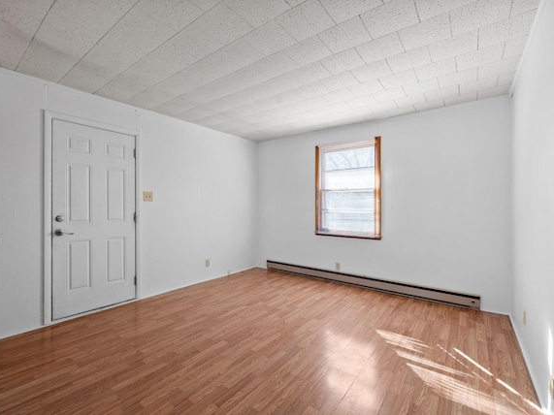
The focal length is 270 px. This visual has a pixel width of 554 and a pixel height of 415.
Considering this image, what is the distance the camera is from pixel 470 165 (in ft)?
11.6

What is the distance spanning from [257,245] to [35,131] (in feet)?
12.9

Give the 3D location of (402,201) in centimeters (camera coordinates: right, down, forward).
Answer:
(184, -9, 403)

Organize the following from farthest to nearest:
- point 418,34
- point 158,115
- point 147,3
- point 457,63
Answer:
point 158,115, point 457,63, point 418,34, point 147,3

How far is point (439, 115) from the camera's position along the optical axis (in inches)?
147

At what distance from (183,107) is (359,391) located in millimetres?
3702

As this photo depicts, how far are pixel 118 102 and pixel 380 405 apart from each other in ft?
13.8

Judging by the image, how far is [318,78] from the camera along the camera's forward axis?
2.86 metres

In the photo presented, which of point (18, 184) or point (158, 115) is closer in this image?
point (18, 184)

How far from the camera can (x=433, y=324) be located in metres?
3.00

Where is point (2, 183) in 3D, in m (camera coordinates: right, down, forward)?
(-2.69, -0.23, 2.66)

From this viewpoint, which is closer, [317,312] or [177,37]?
[177,37]

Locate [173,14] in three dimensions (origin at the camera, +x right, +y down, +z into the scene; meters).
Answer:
(-0.73, -1.36, 1.91)

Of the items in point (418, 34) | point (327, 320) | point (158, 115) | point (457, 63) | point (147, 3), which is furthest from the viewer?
point (158, 115)

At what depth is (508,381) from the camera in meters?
2.02

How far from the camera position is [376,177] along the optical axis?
421cm

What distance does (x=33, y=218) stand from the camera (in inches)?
112

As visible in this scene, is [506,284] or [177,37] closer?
[177,37]

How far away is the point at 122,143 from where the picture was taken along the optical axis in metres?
3.59

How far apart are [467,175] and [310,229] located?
2470 millimetres

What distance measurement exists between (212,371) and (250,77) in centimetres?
274

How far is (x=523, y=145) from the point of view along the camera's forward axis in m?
2.52

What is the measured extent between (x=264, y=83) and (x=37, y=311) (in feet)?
11.3
